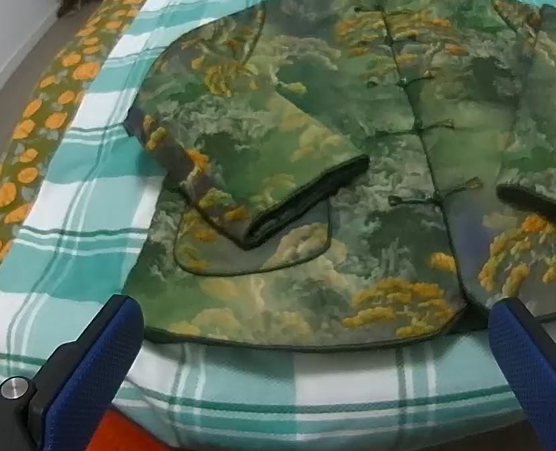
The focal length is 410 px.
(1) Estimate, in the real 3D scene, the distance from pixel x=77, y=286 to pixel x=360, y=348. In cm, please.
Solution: approx. 28.2 cm
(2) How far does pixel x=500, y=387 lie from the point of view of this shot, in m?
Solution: approx. 0.270 m
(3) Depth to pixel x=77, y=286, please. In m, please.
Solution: approx. 0.385 m
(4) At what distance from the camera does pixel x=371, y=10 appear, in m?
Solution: approx. 0.563 m
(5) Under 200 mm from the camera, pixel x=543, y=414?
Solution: yes
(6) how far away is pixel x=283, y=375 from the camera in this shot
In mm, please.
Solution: approx. 311 mm
